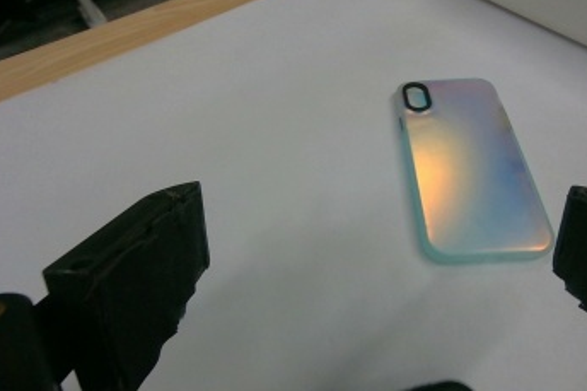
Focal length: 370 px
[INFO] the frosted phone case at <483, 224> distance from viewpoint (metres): 0.220
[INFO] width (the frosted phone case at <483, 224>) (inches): 3.2
